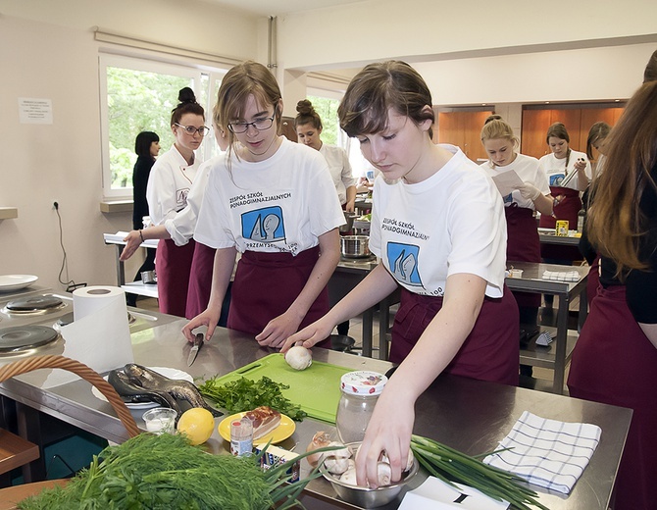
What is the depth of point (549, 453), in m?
1.07
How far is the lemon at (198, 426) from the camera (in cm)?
108.4
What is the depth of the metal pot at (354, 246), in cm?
349.6
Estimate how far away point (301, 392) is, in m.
1.42
